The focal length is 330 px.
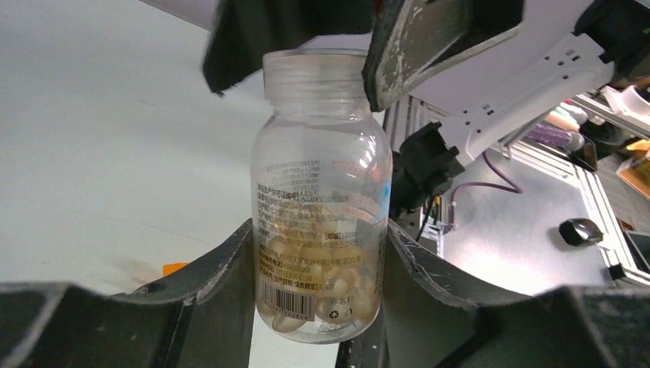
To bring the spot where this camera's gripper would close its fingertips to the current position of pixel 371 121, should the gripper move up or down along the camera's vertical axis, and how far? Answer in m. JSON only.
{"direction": "up", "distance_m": 0.040}

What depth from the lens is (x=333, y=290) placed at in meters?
0.106

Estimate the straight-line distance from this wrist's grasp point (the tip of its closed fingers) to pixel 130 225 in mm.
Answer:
351

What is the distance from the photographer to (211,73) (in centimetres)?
13.7

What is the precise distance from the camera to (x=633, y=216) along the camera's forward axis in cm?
209.1

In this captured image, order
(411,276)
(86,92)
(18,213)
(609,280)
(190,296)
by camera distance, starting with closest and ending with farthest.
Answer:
1. (190,296)
2. (411,276)
3. (18,213)
4. (86,92)
5. (609,280)

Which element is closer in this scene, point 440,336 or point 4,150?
point 440,336

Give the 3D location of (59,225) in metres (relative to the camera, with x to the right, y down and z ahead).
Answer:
(-0.310, 0.047, 0.378)

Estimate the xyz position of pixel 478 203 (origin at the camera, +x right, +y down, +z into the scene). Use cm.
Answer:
(29.4, 3.7, 63.8)

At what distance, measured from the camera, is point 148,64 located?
1.857 feet

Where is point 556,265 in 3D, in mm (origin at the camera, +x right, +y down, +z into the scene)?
(428, 152, 612)

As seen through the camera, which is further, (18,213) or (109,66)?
(109,66)

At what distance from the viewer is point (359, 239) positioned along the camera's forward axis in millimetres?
106

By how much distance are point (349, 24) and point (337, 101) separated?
0.318 feet

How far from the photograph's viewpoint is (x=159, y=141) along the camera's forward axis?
0.486 meters

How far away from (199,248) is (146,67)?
348mm

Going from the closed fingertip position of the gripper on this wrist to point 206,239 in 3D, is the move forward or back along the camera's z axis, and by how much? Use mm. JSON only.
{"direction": "forward", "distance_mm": 276}

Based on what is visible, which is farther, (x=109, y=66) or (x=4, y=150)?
(x=109, y=66)

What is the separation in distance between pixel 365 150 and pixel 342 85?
21mm

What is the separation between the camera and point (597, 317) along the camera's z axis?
0.034 metres

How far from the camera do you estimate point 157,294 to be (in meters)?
0.066

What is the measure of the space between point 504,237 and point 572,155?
1.488ft

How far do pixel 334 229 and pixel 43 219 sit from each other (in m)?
0.428

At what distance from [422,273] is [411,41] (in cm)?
6.6

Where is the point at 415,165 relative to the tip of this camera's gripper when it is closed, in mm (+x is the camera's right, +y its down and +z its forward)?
(128, -45, 322)

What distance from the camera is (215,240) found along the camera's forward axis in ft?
1.407

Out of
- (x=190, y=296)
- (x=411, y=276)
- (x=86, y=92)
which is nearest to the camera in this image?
(x=190, y=296)
